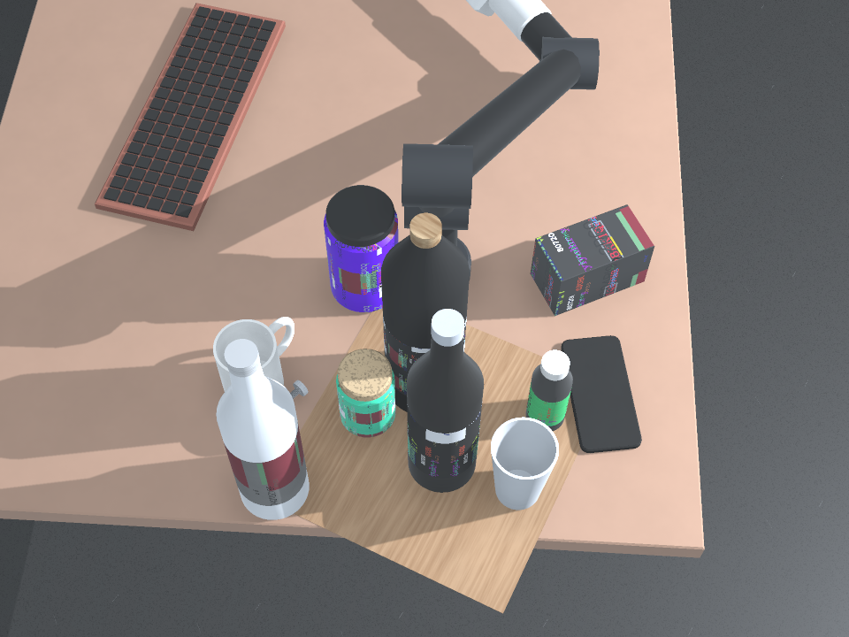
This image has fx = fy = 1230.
Which one is more distant from the lens: the bottle at [262, 436] or pixel [714, 103]?
(A) the bottle at [262, 436]
(B) pixel [714, 103]
Answer: (B)
How big is the depth gap between pixel [728, 510] and pixel [377, 311]?
(A) 0.34 meters
(B) 3.41 meters
(C) 1.58 meters
(D) 0.74 meters
Answer: (D)
need distance pixel [714, 103] to the jar at [359, 244]
(A) 1.57 meters
(B) 0.92 meters
Answer: (A)
I wonder if pixel [722, 143] is further away from the camera than pixel [616, 356].
(A) No
(B) Yes
Answer: (B)
